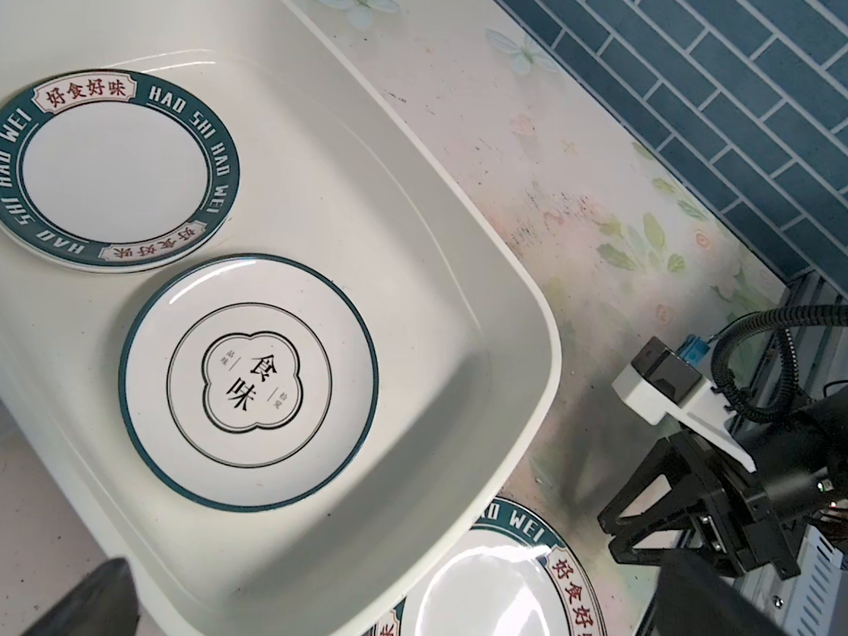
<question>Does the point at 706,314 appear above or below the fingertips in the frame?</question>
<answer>above</answer>
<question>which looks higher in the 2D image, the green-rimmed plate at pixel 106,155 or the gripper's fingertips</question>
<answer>the green-rimmed plate at pixel 106,155</answer>
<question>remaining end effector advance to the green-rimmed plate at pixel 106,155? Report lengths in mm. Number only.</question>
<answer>361</answer>
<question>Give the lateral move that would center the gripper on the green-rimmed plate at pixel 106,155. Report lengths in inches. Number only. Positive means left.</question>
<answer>8.9</answer>
